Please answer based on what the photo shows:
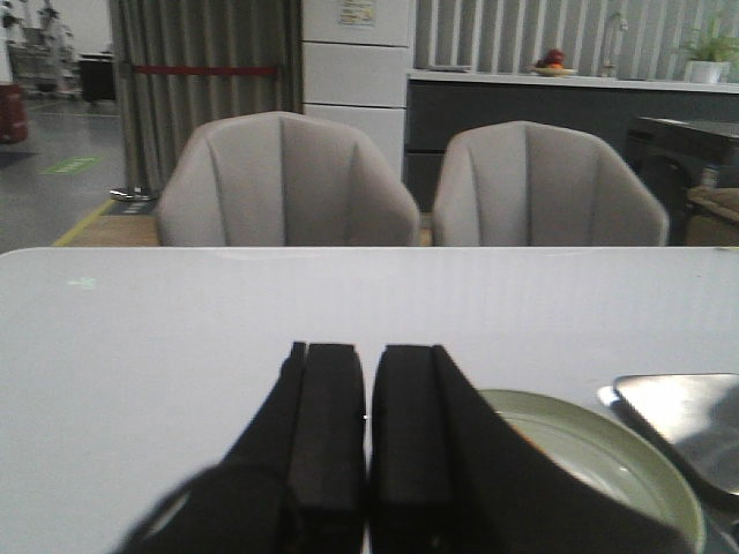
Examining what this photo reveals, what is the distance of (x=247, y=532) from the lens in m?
0.061

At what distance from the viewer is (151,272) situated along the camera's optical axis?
78.5cm

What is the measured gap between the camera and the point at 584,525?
0.061 metres

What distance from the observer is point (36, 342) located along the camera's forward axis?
595mm

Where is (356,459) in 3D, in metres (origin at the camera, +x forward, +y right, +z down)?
(0.079, -0.002, 0.029)

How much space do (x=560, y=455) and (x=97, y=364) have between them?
43.2 cm

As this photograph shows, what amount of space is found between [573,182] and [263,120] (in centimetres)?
70.0

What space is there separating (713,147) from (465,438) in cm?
242.9

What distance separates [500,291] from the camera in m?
0.777

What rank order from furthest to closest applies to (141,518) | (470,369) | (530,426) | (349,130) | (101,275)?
(349,130), (101,275), (470,369), (530,426), (141,518)

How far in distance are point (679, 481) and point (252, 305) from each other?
1.593 ft

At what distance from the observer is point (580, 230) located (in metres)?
1.284

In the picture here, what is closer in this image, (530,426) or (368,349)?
(530,426)

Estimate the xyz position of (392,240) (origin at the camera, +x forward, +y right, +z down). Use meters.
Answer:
(1.164, 0.044, -0.022)

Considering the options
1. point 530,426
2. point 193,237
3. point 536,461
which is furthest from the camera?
point 193,237

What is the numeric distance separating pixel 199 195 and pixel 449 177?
0.523m

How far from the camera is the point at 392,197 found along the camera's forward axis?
1.155 meters

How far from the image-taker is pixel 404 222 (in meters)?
1.145

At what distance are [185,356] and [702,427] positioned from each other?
1.517ft

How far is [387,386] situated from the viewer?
96 mm

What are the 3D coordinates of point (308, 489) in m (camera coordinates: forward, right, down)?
(0.073, -0.008, 0.030)

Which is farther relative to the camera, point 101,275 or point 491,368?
point 101,275

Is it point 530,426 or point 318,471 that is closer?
point 318,471
